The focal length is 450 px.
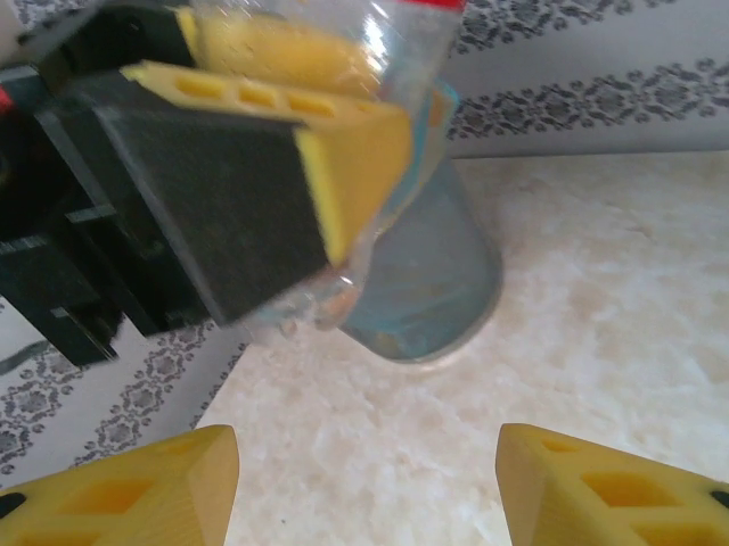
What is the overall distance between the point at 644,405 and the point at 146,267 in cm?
41.9

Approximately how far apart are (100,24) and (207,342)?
0.70 m

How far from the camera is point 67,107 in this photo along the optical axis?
0.08 m

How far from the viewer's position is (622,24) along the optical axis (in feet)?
1.41

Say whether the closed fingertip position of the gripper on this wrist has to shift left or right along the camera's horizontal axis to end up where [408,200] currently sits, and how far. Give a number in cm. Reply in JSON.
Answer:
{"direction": "right", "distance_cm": 3.2}

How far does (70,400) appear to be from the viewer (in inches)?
25.09

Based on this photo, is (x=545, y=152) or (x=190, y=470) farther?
(x=545, y=152)

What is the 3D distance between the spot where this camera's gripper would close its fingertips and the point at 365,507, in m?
0.43

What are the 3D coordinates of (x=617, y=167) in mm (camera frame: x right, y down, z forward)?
(304, -133, 534)

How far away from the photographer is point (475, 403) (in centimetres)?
47.1

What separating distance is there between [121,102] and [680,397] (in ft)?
1.46

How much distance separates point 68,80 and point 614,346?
18.05 inches

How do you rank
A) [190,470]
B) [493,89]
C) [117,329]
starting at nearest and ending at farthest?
[190,470] → [117,329] → [493,89]

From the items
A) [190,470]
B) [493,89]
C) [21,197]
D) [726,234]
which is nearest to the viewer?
[190,470]

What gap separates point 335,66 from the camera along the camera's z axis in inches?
5.37

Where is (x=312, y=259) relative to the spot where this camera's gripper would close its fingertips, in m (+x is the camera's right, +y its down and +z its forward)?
(-0.013, -0.040, 0.014)

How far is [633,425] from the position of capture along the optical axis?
1.245 ft

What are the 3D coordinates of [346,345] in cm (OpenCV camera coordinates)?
(-2.5, 9.4, 62.3)

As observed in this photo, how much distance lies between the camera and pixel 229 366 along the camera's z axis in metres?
0.81

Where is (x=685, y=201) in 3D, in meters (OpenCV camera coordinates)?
(0.336, -0.080, 0.464)

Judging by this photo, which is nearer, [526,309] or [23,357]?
[526,309]

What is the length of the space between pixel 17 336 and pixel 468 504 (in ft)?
1.95

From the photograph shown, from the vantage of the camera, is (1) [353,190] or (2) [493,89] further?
(2) [493,89]

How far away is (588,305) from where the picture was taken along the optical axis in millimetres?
462

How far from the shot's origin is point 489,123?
62.7cm

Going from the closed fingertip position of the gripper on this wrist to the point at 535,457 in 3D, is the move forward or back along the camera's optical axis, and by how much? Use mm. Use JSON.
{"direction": "back", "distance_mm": 19}

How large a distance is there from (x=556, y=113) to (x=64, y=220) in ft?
1.92
